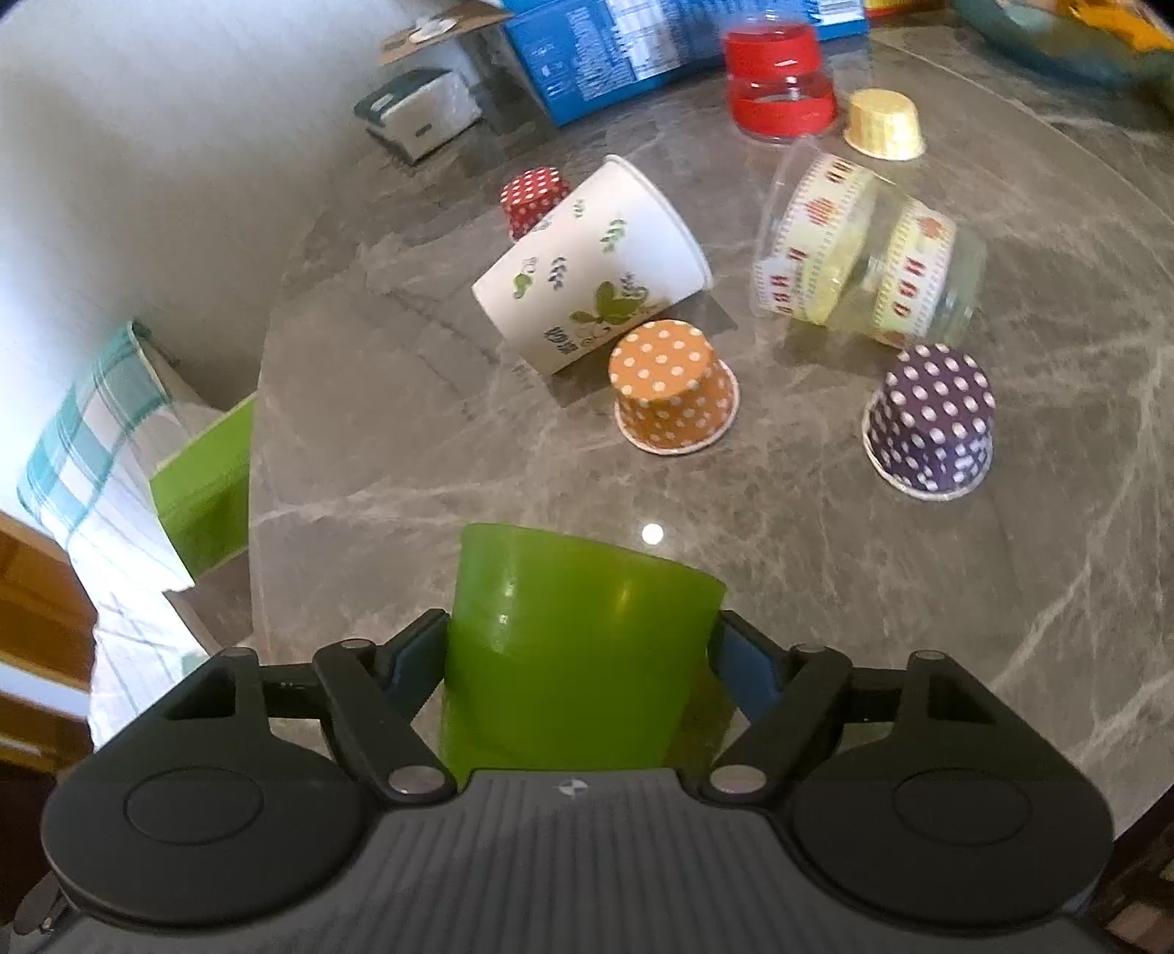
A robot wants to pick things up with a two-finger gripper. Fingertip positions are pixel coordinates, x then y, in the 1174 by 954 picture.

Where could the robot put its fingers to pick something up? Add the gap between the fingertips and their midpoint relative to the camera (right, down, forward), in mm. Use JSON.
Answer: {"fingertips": [[597, 429], [756, 368]], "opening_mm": 65, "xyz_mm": [35, -36, 201]}

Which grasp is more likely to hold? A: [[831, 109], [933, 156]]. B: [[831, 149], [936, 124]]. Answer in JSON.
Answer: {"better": "B", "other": "blocked"}

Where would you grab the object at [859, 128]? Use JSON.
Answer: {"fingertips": [[845, 119], [930, 150]]}

